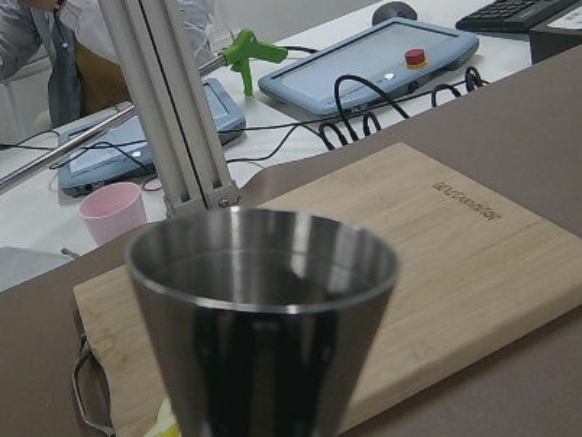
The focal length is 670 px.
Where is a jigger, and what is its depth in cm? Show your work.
Position in the image: (265, 379)
Edges: (151, 339), (372, 339)
Span in pixels = 372 − 151 = 221 px
Physical span ≈ 3.6 cm
Depth = focal length × physical span ÷ span in pixels = 670 × 3.6 ÷ 221 = 10.9 cm
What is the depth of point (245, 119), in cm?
101.6
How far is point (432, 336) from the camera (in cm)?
40.9
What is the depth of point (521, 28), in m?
1.049
